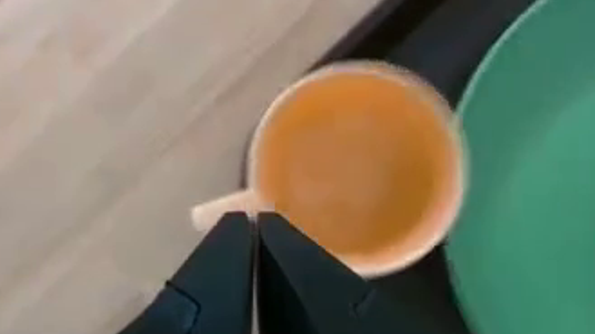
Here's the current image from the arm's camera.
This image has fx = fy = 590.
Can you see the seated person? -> No.
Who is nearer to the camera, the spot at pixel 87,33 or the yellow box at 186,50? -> This photo doesn't show any yellow box.
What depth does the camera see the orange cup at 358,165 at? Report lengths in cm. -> Roughly 26.6 cm from the viewpoint.
